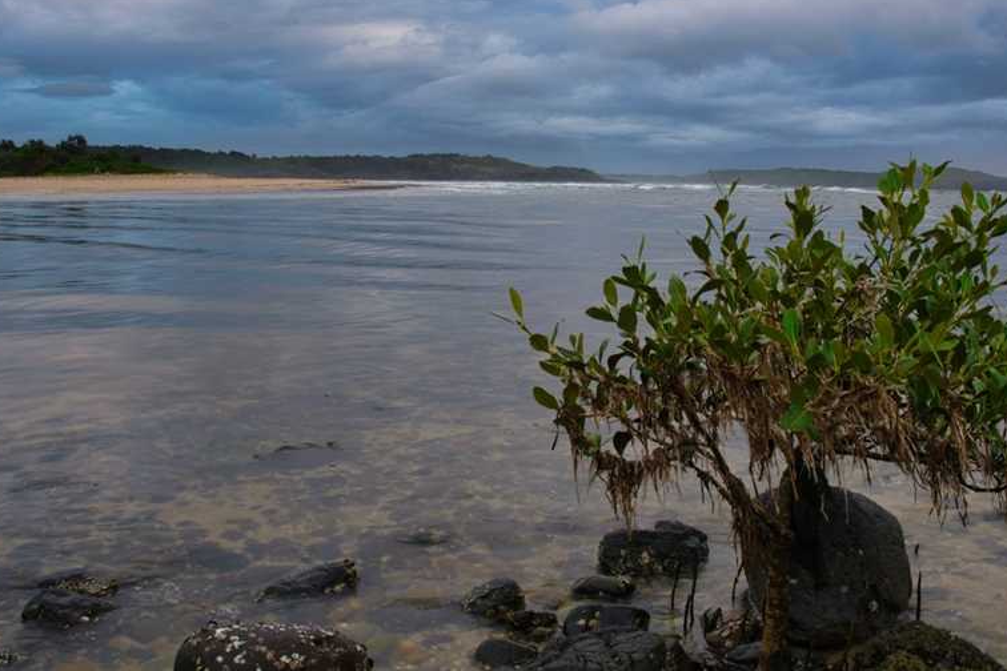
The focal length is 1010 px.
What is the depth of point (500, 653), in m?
5.305
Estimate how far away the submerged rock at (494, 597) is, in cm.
589.5
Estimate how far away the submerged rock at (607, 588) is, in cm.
611.7
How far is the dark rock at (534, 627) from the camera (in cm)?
570.7
